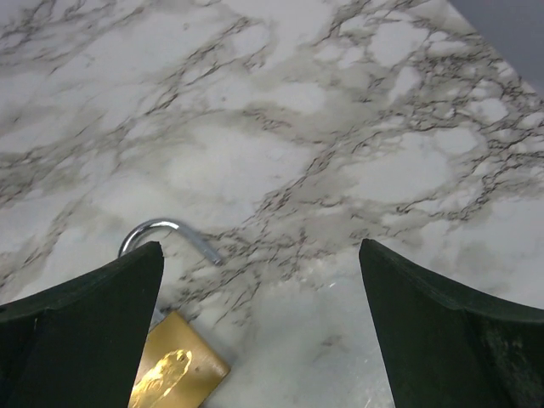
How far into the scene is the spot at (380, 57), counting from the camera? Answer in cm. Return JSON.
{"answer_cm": 28.2}

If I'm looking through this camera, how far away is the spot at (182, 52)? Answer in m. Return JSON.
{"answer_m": 0.283}

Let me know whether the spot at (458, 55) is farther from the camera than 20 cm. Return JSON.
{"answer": true}

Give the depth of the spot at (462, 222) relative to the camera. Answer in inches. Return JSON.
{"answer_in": 9.3}

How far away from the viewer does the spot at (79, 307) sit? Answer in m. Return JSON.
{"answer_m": 0.085}

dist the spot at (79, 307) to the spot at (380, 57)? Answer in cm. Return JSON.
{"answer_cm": 28.7}

